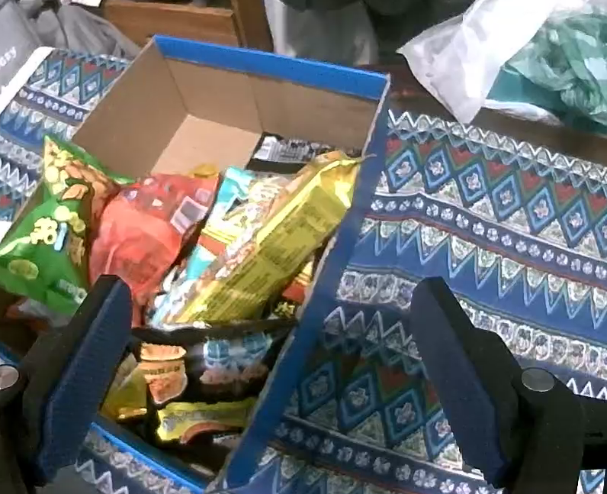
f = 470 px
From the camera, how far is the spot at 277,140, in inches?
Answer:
I'd say 16.9in.
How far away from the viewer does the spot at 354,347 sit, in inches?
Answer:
13.8in, roughly.
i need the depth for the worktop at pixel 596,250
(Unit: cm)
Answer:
Maybe 37.1cm.
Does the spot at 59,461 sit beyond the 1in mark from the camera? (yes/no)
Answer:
Yes
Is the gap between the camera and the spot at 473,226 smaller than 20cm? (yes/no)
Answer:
No
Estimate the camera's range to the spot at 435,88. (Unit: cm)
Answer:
54.0cm from the camera.
